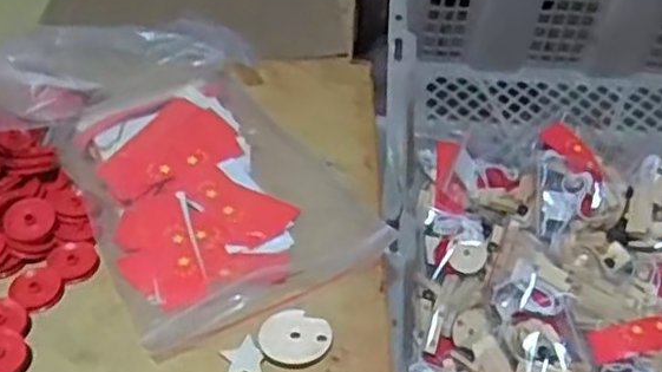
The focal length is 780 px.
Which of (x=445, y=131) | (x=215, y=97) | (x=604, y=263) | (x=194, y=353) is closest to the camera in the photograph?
(x=194, y=353)

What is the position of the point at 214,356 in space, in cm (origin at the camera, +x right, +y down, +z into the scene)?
(-6.2, 9.1, 41.9)

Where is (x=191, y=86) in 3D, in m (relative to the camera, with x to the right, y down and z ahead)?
(-0.103, -0.073, 0.579)

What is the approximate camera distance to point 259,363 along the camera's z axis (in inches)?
16.28

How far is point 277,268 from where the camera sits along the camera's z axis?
466 millimetres

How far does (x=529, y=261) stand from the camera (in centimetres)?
65.6

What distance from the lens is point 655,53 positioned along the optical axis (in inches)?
29.48

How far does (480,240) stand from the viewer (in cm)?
67.6

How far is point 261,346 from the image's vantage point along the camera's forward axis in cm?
42.1

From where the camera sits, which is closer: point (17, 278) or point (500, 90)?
point (17, 278)

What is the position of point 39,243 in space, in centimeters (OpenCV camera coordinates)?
(-17.5, 3.5, 47.4)

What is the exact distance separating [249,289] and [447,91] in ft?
1.285

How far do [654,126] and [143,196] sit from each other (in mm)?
504

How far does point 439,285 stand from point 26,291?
1.142ft

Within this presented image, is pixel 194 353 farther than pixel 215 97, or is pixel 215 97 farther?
pixel 215 97

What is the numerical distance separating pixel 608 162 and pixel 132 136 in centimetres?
44.0

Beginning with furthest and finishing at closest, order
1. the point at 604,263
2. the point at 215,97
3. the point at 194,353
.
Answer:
the point at 604,263
the point at 215,97
the point at 194,353

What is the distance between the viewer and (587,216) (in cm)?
68.3

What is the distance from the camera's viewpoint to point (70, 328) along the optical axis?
43.6cm

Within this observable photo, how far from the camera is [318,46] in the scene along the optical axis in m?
0.770

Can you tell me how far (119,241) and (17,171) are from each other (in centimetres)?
8.8

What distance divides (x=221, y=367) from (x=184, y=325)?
0.116 ft
